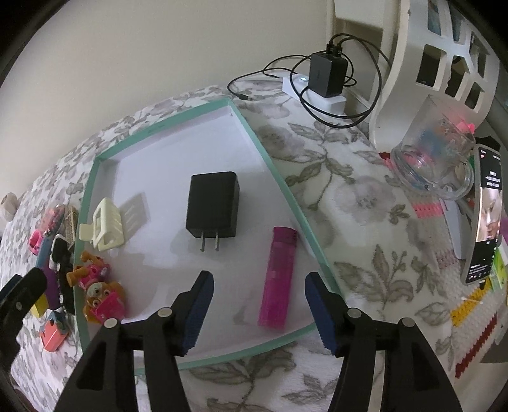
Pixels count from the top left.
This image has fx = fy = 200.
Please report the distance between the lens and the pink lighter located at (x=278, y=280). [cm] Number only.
13.9
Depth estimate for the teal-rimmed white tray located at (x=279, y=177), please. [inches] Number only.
6.3
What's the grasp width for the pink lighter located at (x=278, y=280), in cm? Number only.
2.0
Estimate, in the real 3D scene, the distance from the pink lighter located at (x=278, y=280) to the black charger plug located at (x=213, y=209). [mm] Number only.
74
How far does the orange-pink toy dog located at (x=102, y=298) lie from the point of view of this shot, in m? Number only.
0.114
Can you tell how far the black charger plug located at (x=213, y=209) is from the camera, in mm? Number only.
150
